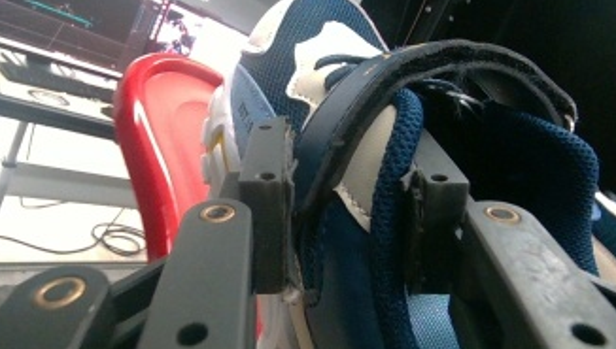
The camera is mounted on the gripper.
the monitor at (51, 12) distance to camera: 52.0 in
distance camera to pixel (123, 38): 60.4 in
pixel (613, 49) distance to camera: 45.1 in
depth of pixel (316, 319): 3.6 in
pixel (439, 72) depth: 3.8 in
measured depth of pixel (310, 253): 3.5 in
